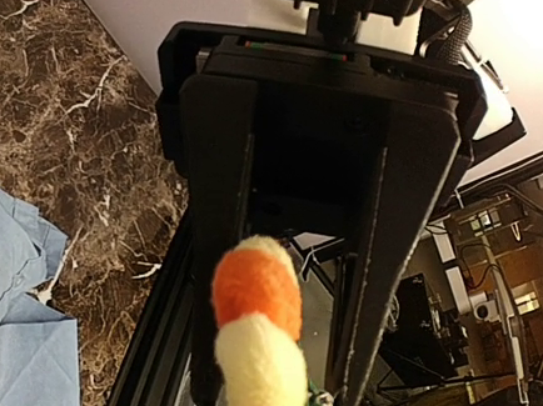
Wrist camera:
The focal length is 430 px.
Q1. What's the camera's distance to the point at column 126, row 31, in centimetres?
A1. 67.3

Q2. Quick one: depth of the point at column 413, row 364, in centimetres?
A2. 343.2

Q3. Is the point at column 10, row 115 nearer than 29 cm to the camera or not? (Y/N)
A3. N.

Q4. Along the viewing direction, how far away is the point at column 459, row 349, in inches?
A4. 150.1

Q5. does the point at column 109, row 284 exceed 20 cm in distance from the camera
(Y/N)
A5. Y.

